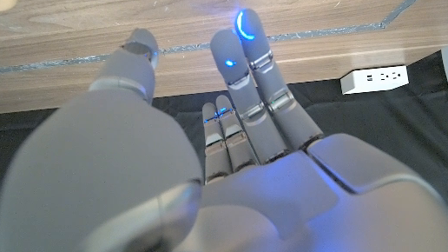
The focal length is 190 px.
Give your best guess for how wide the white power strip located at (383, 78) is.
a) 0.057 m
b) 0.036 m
a
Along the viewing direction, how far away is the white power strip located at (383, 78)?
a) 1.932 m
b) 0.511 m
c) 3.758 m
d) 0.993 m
b
